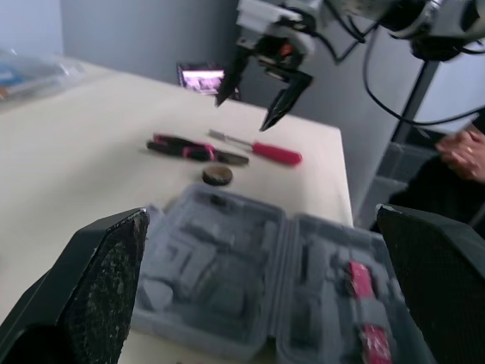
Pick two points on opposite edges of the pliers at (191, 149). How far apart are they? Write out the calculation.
Real size ~ 15.1 cm
Edge pixels: (148, 141), (248, 161)
Size in the image = sqrt((248 - 148)**2 + (161 - 141)**2) = 102 px
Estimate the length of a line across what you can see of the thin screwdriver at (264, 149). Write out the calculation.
Real size ~ 16.8 cm
Edge pixels: (209, 133), (301, 161)
Size in the image = sqrt((301 - 209)**2 + (161 - 133)**2) = 96 px
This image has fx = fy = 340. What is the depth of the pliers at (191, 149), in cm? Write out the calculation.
Depth = focal length * real size / size in the image = 340 * 15.1 / 102 = 50.3 cm
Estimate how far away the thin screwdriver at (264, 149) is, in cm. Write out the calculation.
Depth = focal length * real size / size in the image = 340 * 16.8 / 96 = 59.5 cm
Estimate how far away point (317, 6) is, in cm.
36.0
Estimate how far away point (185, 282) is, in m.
0.27
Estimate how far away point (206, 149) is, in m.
0.51
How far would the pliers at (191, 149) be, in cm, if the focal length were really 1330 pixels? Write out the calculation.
Depth = focal length * real size / size in the image = 1330 * 15.1 / 102 = 196.9 cm
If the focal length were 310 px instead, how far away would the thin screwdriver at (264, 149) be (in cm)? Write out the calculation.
Depth = focal length * real size / size in the image = 310 * 16.8 / 96 = 54.2 cm
